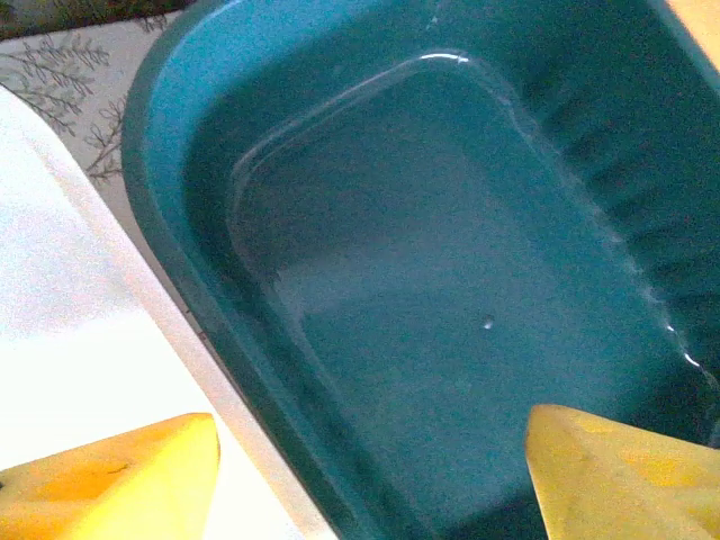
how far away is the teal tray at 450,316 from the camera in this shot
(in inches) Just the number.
6.8
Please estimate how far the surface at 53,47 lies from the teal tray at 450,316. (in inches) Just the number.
7.2
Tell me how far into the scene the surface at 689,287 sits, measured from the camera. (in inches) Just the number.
6.8
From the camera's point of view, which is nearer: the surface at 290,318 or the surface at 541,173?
surface at 290,318
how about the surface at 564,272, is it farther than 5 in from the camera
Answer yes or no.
yes
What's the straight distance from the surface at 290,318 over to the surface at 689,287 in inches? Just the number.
6.2
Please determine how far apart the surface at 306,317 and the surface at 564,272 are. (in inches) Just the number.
4.3
